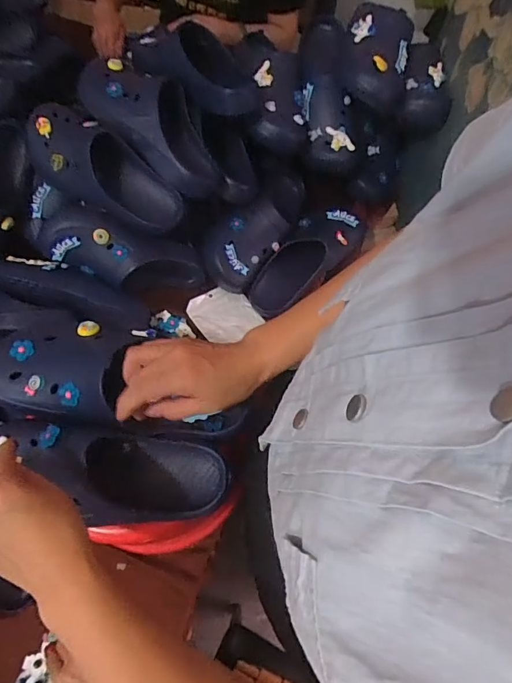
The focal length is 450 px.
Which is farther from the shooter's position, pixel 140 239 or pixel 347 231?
pixel 347 231

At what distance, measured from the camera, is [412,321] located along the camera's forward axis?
0.225m

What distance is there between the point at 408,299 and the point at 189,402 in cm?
24.7

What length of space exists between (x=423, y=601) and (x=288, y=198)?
90.0 centimetres

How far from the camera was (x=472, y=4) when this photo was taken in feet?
2.467

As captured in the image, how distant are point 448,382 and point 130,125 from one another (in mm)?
700

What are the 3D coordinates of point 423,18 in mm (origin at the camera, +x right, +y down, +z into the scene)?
(662, -1277, 1775)

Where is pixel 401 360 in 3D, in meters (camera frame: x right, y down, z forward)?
(0.072, 0.010, 0.221)

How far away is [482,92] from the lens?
2.489 ft

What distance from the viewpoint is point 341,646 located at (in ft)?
0.651

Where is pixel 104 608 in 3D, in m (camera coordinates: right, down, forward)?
(-0.107, 0.188, 0.316)

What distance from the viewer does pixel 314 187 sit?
0.949m

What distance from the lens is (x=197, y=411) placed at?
423 mm

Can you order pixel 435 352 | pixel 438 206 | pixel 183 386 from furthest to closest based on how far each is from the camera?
pixel 183 386, pixel 438 206, pixel 435 352

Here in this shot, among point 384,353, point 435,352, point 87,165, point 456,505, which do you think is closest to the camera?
point 456,505

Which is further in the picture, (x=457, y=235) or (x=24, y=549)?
(x=24, y=549)

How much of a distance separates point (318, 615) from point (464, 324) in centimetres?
15.4

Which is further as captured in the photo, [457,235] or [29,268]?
[29,268]

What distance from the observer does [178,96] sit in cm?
75.7

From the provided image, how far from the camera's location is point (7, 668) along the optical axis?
0.726 metres

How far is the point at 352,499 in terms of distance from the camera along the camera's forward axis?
0.704 ft

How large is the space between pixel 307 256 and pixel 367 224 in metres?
0.260
